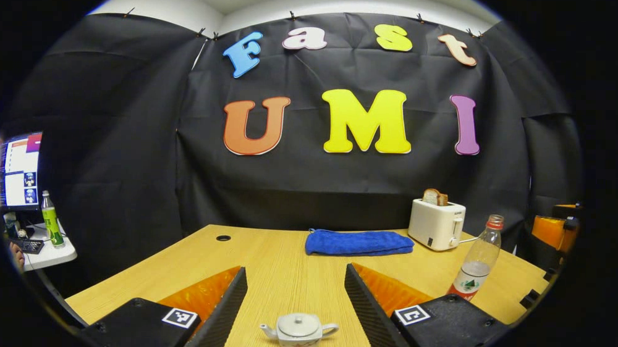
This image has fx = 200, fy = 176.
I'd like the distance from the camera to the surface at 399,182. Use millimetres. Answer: 681 mm
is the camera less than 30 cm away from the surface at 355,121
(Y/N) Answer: N
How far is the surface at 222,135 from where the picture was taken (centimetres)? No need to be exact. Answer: 80 cm
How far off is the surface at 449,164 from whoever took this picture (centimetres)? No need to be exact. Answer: 65 cm
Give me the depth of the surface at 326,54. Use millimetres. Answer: 799 mm
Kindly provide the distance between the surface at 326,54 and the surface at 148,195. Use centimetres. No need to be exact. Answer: 110 cm
